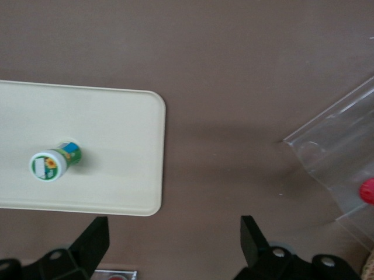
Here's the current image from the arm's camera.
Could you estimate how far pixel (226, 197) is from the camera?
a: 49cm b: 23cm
a
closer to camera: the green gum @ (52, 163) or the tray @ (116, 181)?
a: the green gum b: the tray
a
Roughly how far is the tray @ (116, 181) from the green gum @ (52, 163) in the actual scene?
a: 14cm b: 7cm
a
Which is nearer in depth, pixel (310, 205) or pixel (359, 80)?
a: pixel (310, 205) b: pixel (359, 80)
b
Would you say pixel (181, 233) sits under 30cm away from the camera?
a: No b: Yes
a
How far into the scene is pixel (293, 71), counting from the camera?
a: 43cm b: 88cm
a
